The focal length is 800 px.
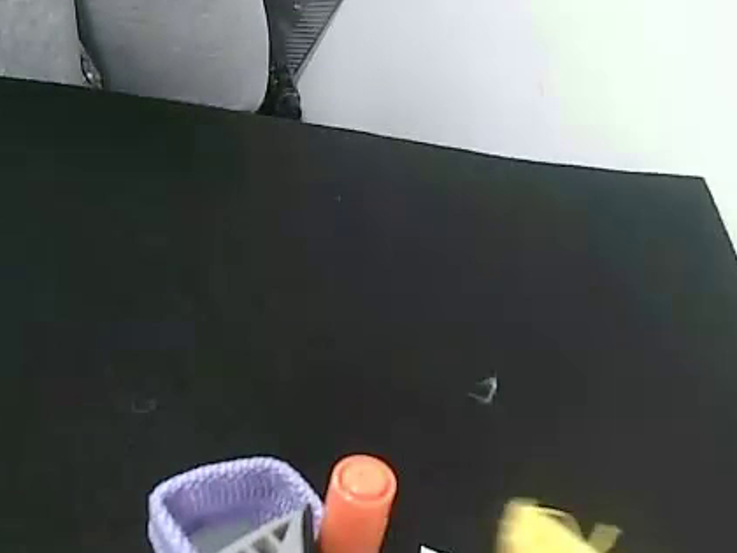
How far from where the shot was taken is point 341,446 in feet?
1.210

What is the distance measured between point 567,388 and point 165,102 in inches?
10.50

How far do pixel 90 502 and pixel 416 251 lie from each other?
0.707 feet

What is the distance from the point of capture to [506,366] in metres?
0.436

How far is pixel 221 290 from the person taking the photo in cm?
38.0

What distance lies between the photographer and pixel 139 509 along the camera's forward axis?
1.044 ft

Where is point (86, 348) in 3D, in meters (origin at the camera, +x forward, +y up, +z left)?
(0.340, -0.031, 0.120)

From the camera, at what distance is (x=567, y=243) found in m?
0.501

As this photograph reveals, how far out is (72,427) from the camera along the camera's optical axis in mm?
323

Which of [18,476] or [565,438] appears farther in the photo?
[565,438]

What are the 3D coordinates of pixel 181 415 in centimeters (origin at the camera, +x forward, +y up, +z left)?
(34.4, -6.0, 8.1)

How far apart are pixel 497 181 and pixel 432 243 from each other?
0.244 feet

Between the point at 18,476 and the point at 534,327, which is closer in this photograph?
the point at 18,476

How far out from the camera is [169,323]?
1.184 feet

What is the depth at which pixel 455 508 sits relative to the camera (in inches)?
14.99

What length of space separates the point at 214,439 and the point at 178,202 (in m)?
0.119

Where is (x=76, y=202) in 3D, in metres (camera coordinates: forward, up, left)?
(0.367, 0.033, 0.133)

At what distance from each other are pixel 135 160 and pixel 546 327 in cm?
24.3

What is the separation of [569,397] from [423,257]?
0.114 m

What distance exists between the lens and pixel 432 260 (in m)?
0.446
